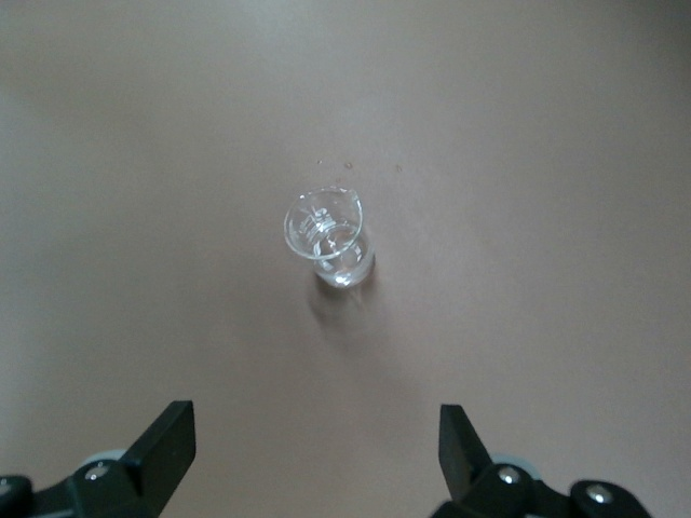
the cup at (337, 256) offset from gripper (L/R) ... right by 0.5 centimetres
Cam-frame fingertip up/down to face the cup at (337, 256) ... up
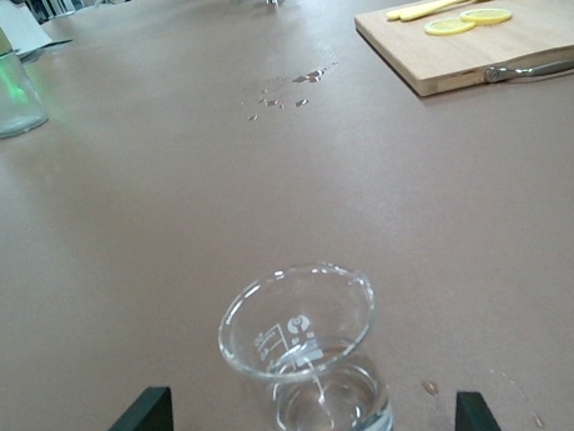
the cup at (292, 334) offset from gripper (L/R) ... left by 1.3 centimetres
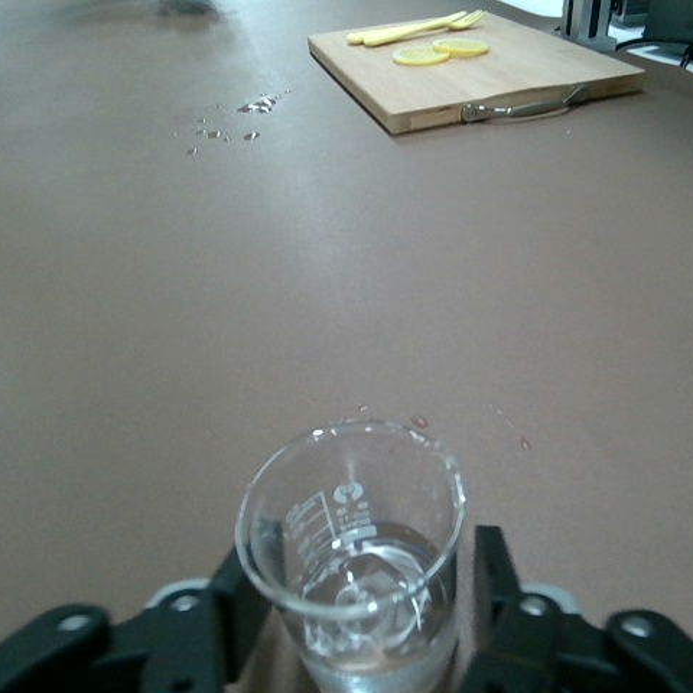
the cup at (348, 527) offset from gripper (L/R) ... left by 0.6 centimetres
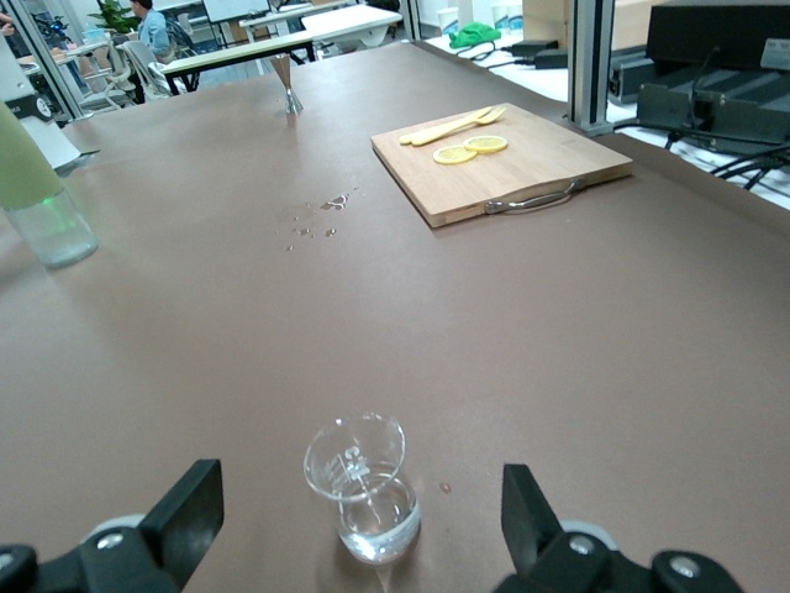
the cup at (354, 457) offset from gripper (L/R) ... left by 1.4 centimetres
